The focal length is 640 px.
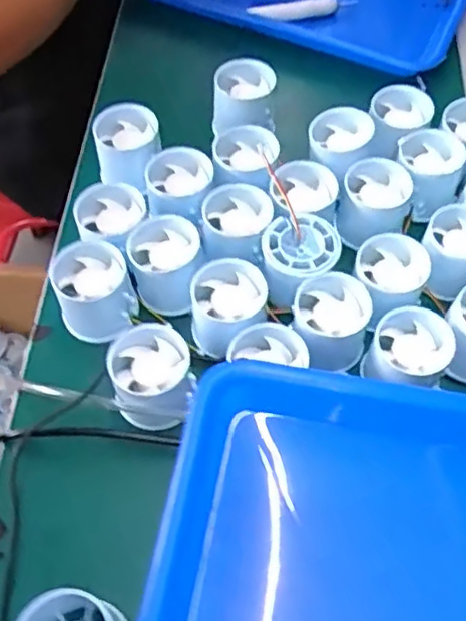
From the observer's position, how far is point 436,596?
13.74 inches

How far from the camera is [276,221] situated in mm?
463

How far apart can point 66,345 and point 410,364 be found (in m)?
0.24

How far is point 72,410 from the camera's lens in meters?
0.41

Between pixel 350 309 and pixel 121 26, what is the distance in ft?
1.35

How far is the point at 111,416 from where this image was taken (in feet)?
1.35

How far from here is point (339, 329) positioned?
1.427 feet

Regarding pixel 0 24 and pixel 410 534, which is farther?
pixel 0 24

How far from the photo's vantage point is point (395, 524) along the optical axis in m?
0.36

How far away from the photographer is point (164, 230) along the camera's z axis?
47.2 centimetres

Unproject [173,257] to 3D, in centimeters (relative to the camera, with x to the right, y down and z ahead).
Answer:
(-4.3, -3.8, 47.5)

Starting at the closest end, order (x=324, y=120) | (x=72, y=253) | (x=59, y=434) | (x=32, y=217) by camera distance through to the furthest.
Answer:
(x=59, y=434)
(x=72, y=253)
(x=324, y=120)
(x=32, y=217)

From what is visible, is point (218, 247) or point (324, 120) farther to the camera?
point (324, 120)

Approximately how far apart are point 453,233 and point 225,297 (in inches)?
6.94

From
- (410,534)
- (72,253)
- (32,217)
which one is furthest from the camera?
(32,217)

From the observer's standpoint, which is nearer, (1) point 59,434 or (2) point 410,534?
(2) point 410,534

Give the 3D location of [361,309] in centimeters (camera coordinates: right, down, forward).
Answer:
(8.8, 0.0, 43.7)

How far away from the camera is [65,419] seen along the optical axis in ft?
1.34

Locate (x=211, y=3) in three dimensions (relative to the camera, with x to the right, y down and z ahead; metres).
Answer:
(-0.022, -0.325, 0.701)

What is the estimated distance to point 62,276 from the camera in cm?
45.8

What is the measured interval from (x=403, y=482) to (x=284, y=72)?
0.42 meters

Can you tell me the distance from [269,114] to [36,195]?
0.42 metres

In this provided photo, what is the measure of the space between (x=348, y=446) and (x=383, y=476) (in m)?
0.03
